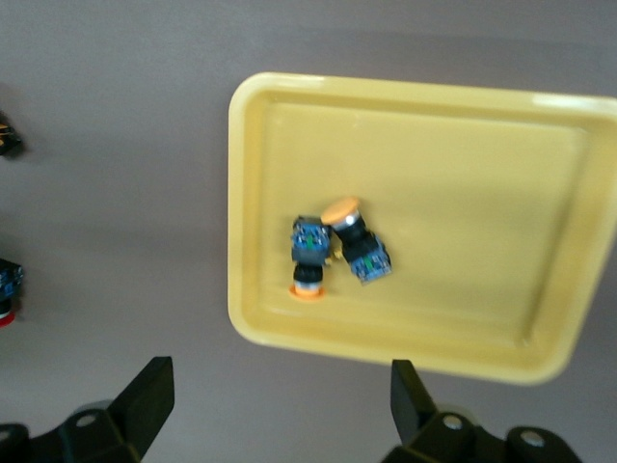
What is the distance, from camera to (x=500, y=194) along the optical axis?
13.32 inches

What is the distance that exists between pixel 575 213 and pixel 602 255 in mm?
41

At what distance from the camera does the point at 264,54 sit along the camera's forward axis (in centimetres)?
33.0

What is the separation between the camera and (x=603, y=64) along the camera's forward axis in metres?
0.29

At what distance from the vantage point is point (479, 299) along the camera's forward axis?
1.225 ft

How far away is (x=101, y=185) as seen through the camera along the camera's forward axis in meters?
0.40

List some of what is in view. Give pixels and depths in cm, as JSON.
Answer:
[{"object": "tray", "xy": [539, 289], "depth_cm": 36.1}]

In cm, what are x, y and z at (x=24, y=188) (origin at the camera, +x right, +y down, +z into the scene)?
(-31.8, -4.9, 41.0)

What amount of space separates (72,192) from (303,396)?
1.143 ft

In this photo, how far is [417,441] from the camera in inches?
3.83

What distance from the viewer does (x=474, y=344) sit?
386 mm

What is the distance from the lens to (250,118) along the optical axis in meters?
0.33

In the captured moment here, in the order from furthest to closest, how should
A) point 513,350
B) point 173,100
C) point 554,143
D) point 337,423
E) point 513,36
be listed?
1. point 337,423
2. point 513,350
3. point 173,100
4. point 554,143
5. point 513,36

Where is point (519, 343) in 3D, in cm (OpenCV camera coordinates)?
(21.4, 11.4, 38.1)

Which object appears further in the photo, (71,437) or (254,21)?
(254,21)

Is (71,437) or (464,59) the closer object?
(71,437)

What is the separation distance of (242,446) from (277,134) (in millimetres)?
397

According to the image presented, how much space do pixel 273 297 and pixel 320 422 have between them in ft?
0.57
